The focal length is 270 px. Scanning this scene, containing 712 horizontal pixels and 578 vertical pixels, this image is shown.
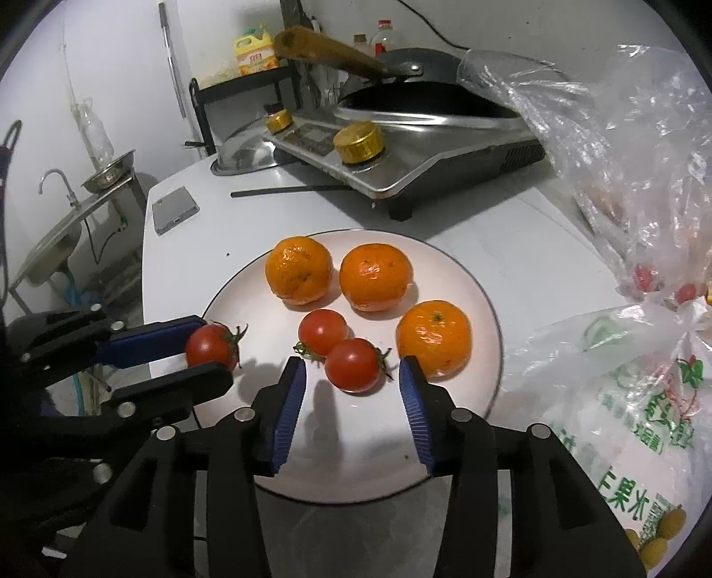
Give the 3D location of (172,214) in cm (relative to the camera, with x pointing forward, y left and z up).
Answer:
(35.0, 28.0, 11.8)

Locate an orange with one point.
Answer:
(434, 338)

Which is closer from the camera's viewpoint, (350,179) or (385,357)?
(385,357)

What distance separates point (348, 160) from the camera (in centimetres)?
20.3

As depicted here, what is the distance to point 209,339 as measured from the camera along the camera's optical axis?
105 millimetres

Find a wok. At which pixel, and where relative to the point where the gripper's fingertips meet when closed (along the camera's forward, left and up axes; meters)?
(438,98), offset (0.150, -0.110, 0.286)

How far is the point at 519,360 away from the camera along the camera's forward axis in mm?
135

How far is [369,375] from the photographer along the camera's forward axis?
12.7 centimetres

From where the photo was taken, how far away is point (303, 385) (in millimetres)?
109

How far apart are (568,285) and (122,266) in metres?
1.841

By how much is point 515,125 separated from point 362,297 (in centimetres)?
27.5

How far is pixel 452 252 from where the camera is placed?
22.2cm

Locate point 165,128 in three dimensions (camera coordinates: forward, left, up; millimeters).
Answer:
(935, 917, 795)

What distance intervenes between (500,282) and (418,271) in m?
0.073

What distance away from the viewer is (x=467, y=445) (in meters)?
0.062

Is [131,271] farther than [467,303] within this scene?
Yes

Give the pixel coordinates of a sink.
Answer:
(54, 240)

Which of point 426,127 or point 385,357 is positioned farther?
point 426,127

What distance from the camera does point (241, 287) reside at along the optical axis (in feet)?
0.597

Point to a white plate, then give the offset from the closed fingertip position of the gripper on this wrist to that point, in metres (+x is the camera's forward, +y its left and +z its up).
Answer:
(363, 444), offset (-0.009, -0.005, -0.040)

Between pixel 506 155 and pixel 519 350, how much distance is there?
243 mm
